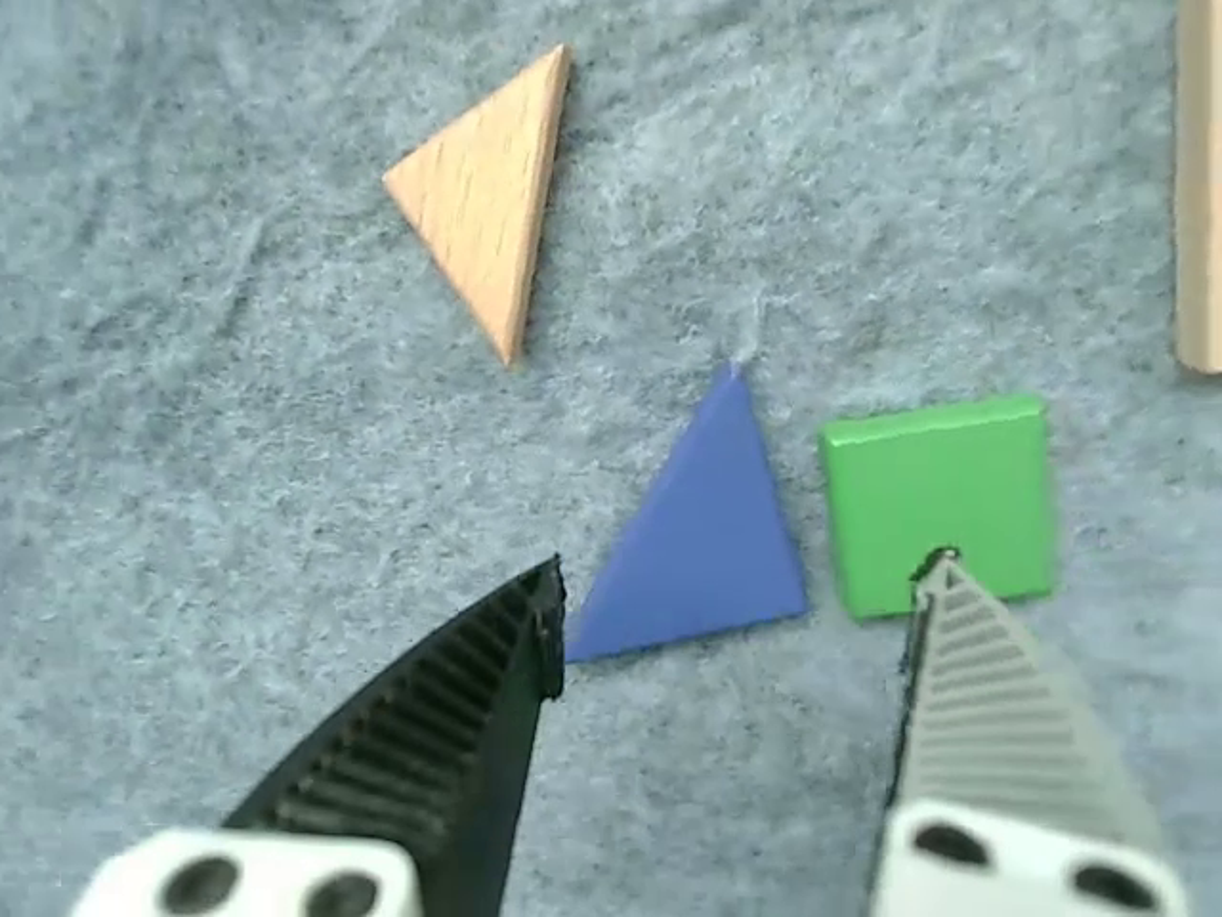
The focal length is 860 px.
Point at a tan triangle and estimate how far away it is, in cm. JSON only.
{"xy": [468, 190], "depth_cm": 13.0}
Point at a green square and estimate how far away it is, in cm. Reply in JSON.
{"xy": [951, 476], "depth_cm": 14.1}
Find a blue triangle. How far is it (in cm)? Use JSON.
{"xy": [707, 562], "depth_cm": 15.1}
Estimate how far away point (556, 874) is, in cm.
18.6
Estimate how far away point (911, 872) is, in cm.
7.0
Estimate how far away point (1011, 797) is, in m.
0.08
